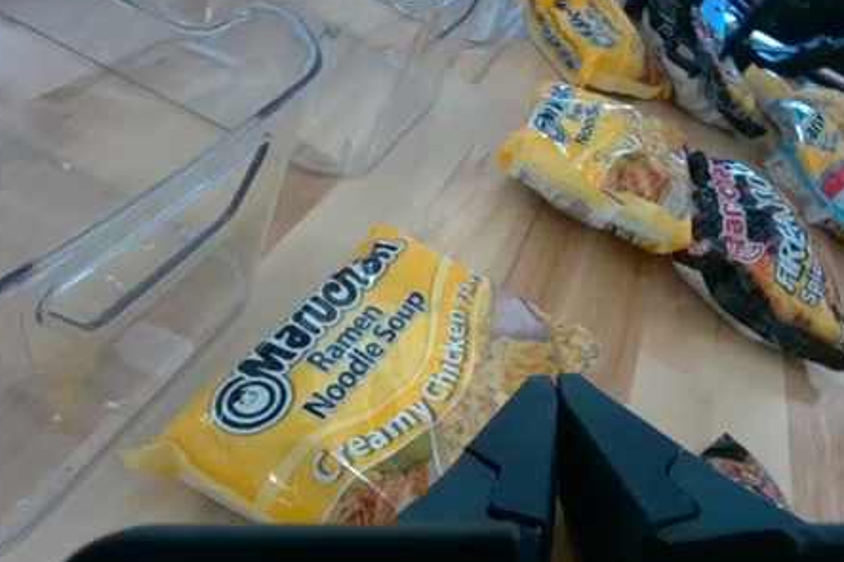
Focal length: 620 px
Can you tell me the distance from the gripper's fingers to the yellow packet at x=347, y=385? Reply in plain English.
roughly 10.8 centimetres
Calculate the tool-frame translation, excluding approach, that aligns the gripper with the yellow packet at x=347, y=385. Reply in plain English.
Move the gripper 5.8 centimetres to the left and 4.0 centimetres down.
